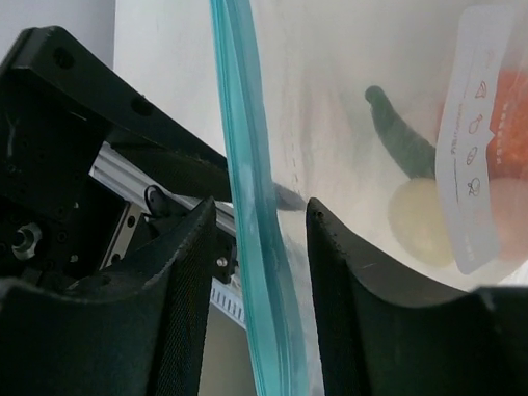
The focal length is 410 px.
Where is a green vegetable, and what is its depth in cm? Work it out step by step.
Location: (407, 148)
Edges: (371, 107), (434, 176)
Span in the image = sqrt((434 - 371)^2 + (176 - 107)^2) = 93 px
Real span ≈ 8.1 cm
Distance from the camera = focal length * real span / span in the image = 410 * 8.1 / 93 = 35.7 cm
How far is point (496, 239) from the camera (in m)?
0.310
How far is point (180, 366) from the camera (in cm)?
9.1
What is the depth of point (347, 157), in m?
0.375
